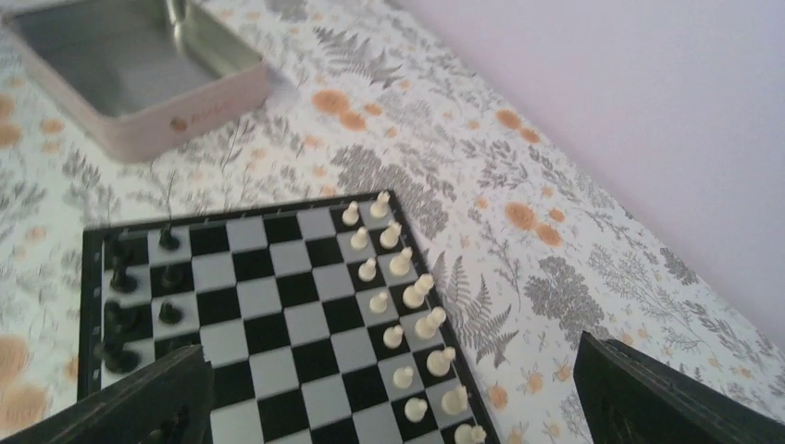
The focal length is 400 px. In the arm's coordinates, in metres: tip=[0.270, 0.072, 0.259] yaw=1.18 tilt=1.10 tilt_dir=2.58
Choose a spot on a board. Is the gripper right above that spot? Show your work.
Board: pixel (270, 296)
Where the gripper would land: below the image
Offset right in the image ≈ -0.046 m
Offset up in the image ≈ 0.120 m
Image right, in the arm's axes = (cos(yaw), sin(yaw)) = (cos(1.18), sin(1.18)) = (0.381, 0.925)
Image up, in the arm's axes = (-sin(yaw), cos(yaw)) = (-0.925, 0.381)
Move = offset right · image right + offset up · image up = -0.046 · (0.381, 0.925) + 0.120 · (-0.925, 0.381) = (-0.129, 0.003) m
Goal = tip + move = (0.270, 0.072) + (-0.129, 0.003) = (0.141, 0.075) m
Length of the move = √((-0.129)² + 0.003²) = 0.129 m
Lined up (within 0.02 m)? 0.129 ≥ 0.02, so no
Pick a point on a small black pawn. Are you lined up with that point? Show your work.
Small black pawn: pixel (123, 282)
Where the gripper would land: below the image
Offset right in the image ≈ -0.157 m
Offset up in the image ≈ 0.114 m
Image right, in the arm's axes = (cos(yaw), sin(yaw)) = (cos(1.18), sin(1.18)) = (0.381, 0.925)
Image up, in the arm's axes = (-sin(yaw), cos(yaw)) = (-0.925, 0.381)
Move = offset right · image right + offset up · image up = -0.157 · (0.381, 0.925) + 0.114 · (-0.925, 0.381) = (-0.165, -0.102) m
Goal = tip + move = (0.270, 0.072) + (-0.165, -0.102) = (0.105, -0.030) m
Length of the move = √((-0.165)² + (-0.102)²) = 0.194 m
Lined up (within 0.02 m)? 0.194 ≥ 0.02, so no
